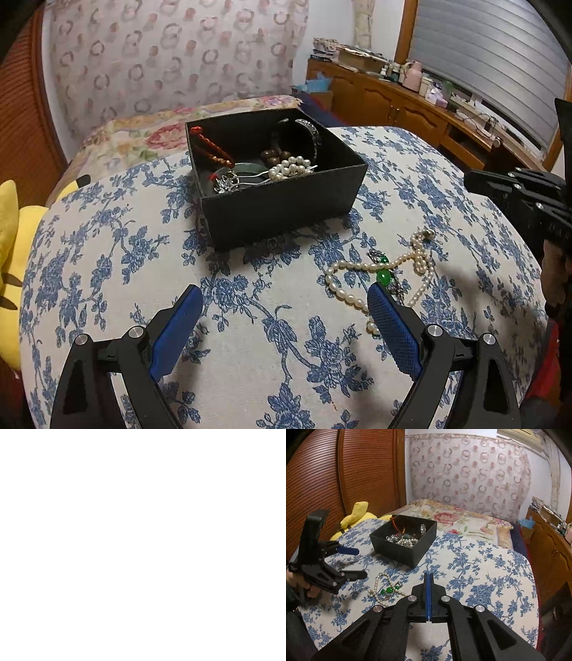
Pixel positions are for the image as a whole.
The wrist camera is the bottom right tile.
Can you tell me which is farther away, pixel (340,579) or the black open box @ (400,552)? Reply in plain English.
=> Between pixel (340,579) and the black open box @ (400,552), the one lying at greater depth is the black open box @ (400,552).
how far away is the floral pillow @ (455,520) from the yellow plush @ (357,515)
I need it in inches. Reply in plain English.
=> From the yellow plush @ (357,515) to the floral pillow @ (455,520) it is 35.1 in.
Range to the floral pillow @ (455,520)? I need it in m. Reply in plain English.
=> The distance from the camera to the floral pillow @ (455,520) is 1.074 m.
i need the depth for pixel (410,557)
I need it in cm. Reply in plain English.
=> From the lens, pixel (410,557) is about 21.6 cm away.
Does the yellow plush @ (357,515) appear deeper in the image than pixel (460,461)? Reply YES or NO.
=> NO.
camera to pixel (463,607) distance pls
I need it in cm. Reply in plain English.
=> The camera is separated from pixel (463,607) by 6.7 cm.
